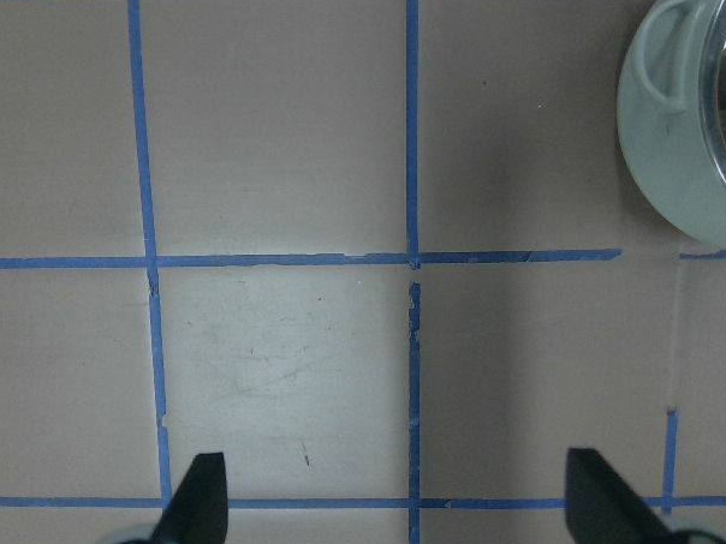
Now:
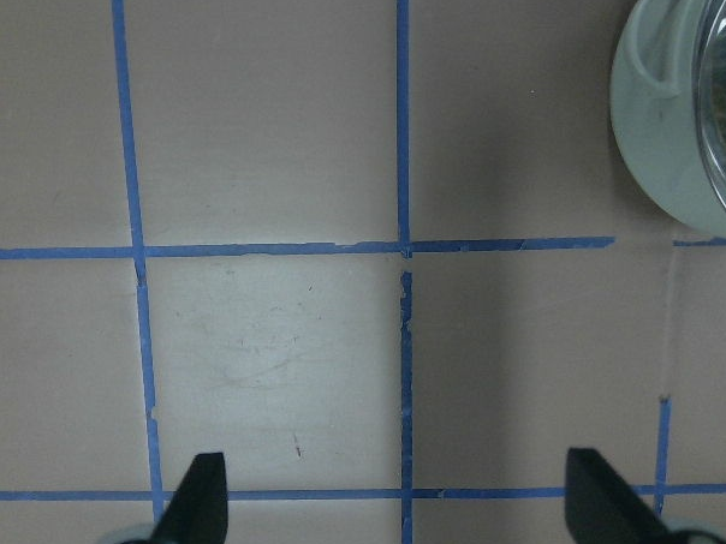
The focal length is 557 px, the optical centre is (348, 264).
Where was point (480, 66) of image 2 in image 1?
[488, 81]
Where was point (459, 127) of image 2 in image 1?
[468, 141]
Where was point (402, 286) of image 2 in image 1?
[410, 297]
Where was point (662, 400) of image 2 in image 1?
[669, 411]
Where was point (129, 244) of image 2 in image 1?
[142, 254]
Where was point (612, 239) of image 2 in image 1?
[619, 251]
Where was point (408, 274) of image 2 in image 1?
[416, 285]
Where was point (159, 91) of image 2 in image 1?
[173, 105]
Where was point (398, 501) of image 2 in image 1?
[405, 511]
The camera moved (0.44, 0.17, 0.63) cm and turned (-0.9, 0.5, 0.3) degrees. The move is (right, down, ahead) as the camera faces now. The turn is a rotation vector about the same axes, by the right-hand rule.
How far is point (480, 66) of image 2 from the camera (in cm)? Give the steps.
In image 1: (488, 81)
Lens distortion: small
Corrected for the turn = (488, 81) rotated by (0.9, -0.5, -0.3) degrees = (483, 71)
Disparity in y = 71 - 66 = 5 px, too small to triangulate
Depth: about 46.8 cm
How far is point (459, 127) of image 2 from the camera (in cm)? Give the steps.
In image 1: (468, 141)
Lens distortion: small
Corrected for the turn = (468, 141) rotated by (0.9, -0.5, -0.3) degrees = (463, 131)
Disparity in x = 463 - 459 = 4 px, too small to triangulate
Depth: about 47.6 cm
